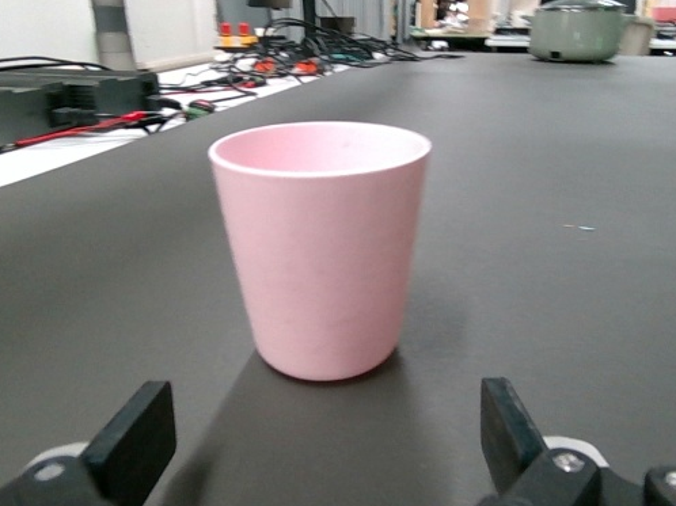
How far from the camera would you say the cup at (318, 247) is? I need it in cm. Roughly 16.2 centimeters from the viewpoint.
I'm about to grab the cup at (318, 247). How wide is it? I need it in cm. Roughly 6.2 centimeters.
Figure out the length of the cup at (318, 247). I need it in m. Somewhere around 0.101 meters.
